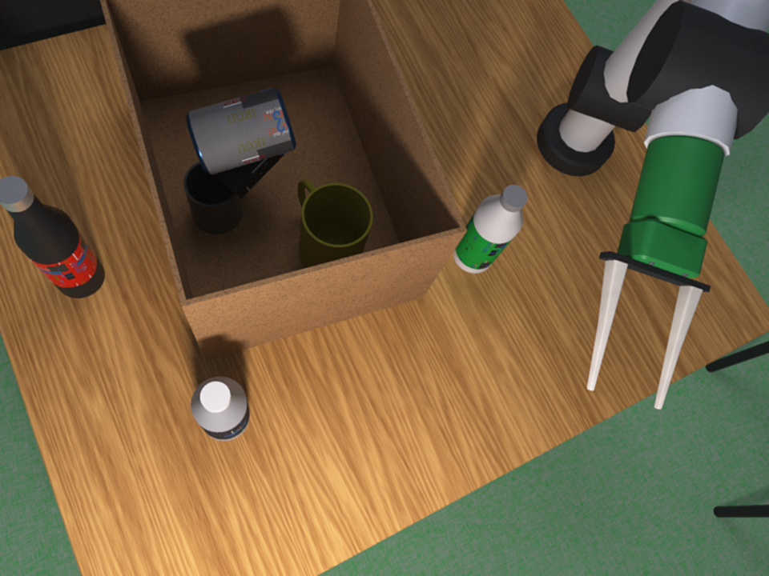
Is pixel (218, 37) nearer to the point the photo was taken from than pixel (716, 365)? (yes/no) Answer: yes
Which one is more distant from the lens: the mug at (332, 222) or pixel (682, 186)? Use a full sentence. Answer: Of the mug at (332, 222) and pixel (682, 186), the more remote from the camera is the mug at (332, 222).
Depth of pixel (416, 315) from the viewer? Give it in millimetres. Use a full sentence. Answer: By my estimate, pixel (416, 315) is 874 mm from the camera.
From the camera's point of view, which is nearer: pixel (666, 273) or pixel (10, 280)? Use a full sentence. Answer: Looking at pixel (666, 273) and pixel (10, 280), the camera sits closer to pixel (666, 273).
